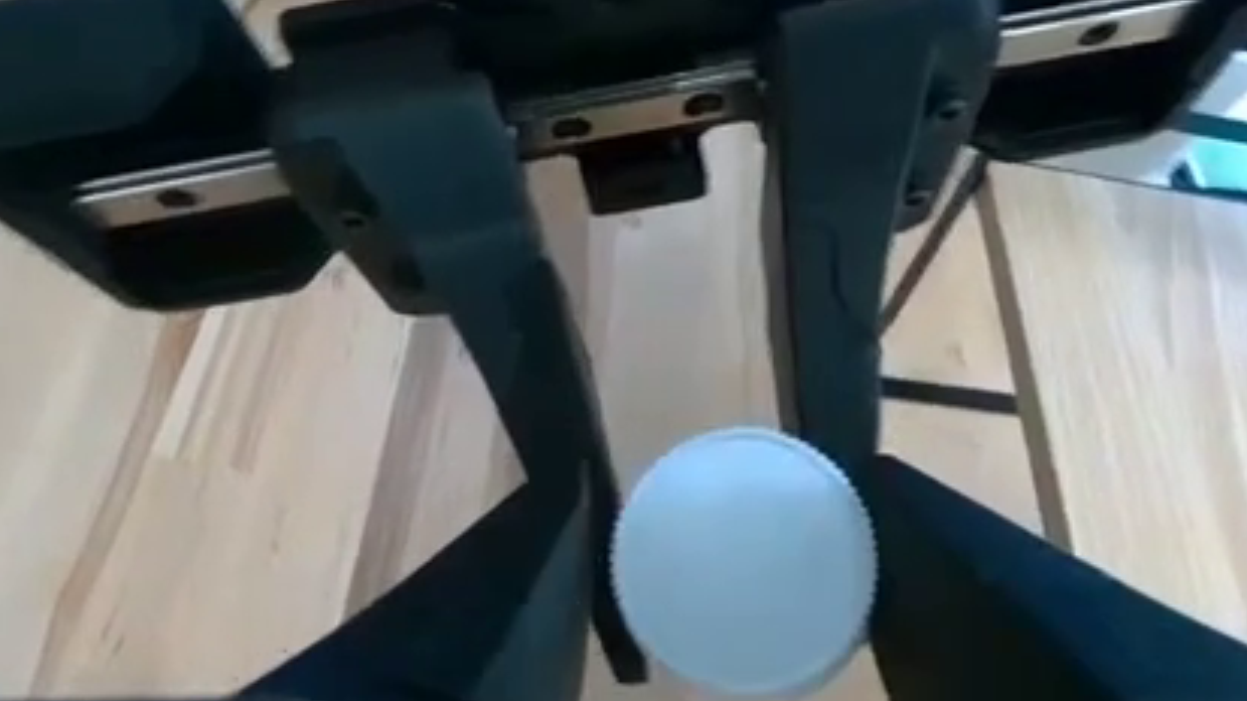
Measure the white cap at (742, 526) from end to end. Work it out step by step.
Real size ~ 2.6 cm
Endpoints: (742, 430), (742, 696)
Apparent size = 696 - 430 = 266 px
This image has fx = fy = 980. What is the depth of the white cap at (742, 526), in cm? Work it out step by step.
Distance = focal length * real size / apparent size = 980 * 2.6 / 266 = 9.6 cm
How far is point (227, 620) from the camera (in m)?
0.352
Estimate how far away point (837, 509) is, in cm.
9.9
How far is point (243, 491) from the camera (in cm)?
38.2
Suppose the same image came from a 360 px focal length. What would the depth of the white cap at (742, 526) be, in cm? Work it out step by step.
Distance = focal length * real size / apparent size = 360 * 2.6 / 266 = 3.5 cm
